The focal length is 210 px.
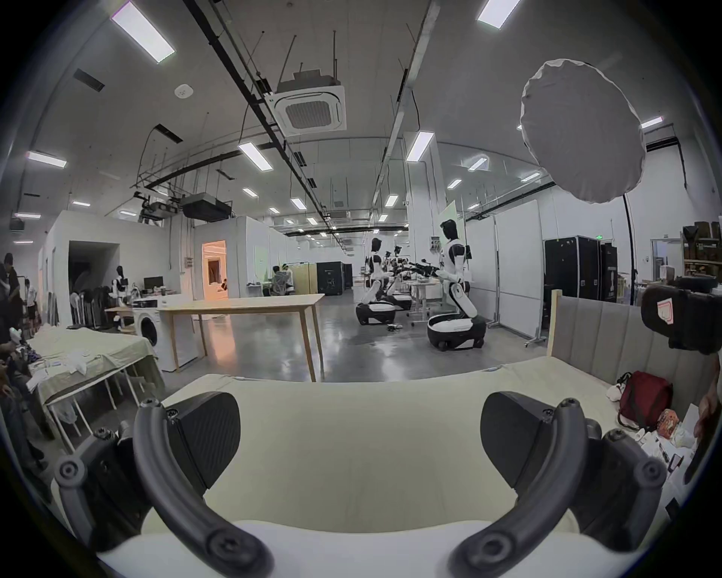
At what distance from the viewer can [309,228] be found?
8.416 m

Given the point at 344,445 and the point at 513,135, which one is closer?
the point at 344,445

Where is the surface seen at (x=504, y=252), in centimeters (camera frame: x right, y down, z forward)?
(213.2, -55.9, 269.9)

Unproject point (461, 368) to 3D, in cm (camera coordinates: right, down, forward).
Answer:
(98.5, 76.9, 185.8)

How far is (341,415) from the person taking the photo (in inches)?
27.10

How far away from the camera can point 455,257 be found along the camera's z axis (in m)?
2.217

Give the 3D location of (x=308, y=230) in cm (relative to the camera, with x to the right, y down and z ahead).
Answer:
(-207.3, -233.9, 800.0)

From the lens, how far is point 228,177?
250.85 inches

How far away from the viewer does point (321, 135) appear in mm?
5160

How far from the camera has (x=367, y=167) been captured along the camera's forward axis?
23.414 feet

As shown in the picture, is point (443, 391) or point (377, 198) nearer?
point (443, 391)

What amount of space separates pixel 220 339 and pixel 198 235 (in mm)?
5219

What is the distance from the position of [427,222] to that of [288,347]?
4818mm

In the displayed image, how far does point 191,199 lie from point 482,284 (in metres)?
7.585

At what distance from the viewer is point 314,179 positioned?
26.186 ft

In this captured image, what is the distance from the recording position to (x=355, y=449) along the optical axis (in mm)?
510

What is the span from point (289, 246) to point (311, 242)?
90.1 cm

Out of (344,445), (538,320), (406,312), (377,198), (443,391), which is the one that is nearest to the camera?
(344,445)

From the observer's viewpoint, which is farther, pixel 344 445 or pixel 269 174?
pixel 269 174

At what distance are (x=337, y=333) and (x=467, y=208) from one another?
849.6 cm

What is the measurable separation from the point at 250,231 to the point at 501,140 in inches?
348.60

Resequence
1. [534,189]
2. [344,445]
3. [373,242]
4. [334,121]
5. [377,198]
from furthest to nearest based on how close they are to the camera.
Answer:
[377,198] > [534,189] > [373,242] > [334,121] > [344,445]

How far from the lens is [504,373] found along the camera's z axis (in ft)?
2.748
